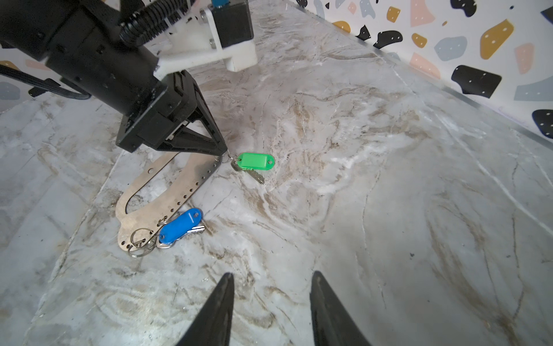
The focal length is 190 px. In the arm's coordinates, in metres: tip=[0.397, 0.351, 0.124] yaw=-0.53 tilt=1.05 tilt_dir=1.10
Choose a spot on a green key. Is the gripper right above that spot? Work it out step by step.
Green key: pixel (257, 160)
Spot straight below the gripper: (280, 294)
Error right in the picture: about -0.026 m
Error up in the picture: about 0.139 m
Picture right, in the arm's axes = (cos(yaw), sin(yaw)) = (cos(-0.53), sin(-0.53)) = (0.863, -0.506)
Picture up, in the arm's axes = (-sin(yaw), cos(yaw)) = (0.506, 0.863)
Move = error right * picture right + error up * picture up = -0.026 * (0.863, -0.506) + 0.139 * (0.506, 0.863) = (0.048, 0.133) m
Goal = tip + move = (0.397, 0.351) + (0.048, 0.133) = (0.445, 0.484) m
Distance to move = sqrt(0.048^2 + 0.133^2) = 0.141 m
Lined up (within 0.02 m)? 0.141 >= 0.02, so no
